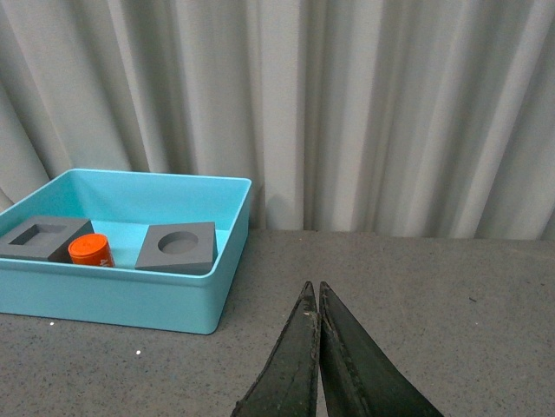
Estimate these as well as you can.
Q1. Which of these is closer to the viewer: the spot at pixel [516, 215] or the spot at pixel [508, 311]?
A1. That's the spot at pixel [508, 311].

Q2. Which of these is closer to the viewer: the spot at pixel [284, 169] or the spot at pixel [464, 360]?
A2. That's the spot at pixel [464, 360].

Q3. please estimate depth for the spot at pixel [277, 102]
Measure in cm.
A3. About 50.6 cm from the camera.

